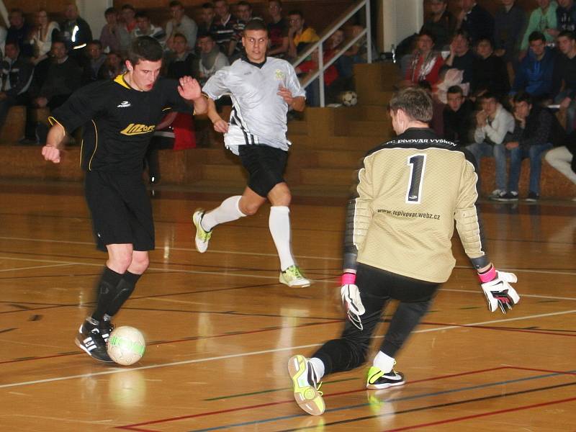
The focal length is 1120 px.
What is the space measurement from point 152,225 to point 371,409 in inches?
84.9

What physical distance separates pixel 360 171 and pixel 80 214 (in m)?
10.4

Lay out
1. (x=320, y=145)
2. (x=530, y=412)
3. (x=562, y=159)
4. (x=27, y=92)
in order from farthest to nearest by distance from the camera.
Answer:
(x=27, y=92) > (x=320, y=145) > (x=562, y=159) > (x=530, y=412)

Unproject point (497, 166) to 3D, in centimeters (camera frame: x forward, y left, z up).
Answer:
(1655, -309, 73)

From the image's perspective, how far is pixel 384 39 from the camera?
67.5 ft

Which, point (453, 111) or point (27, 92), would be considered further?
point (27, 92)

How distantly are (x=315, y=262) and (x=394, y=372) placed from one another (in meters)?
5.04

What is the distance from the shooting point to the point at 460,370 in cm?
618

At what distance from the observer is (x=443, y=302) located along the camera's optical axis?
8.58m

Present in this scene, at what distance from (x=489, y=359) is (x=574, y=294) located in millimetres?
2577

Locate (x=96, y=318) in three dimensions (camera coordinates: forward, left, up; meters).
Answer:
(6.71, 1.15, -0.61)

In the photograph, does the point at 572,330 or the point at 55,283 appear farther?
the point at 55,283

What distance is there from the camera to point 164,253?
11.5m

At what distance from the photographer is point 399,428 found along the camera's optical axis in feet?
16.2

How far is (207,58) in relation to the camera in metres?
20.0

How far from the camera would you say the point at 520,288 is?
9.16 metres

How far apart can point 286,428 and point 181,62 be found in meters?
15.8

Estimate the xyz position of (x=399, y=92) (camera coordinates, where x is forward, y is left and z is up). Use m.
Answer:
(5.62, -0.56, 0.62)

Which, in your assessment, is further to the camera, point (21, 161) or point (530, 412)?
point (21, 161)

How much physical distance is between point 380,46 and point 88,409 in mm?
16111

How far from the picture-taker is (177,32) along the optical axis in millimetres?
20906

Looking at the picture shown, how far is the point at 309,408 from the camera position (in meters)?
5.12

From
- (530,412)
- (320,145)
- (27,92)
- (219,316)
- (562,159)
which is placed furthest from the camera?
(27,92)
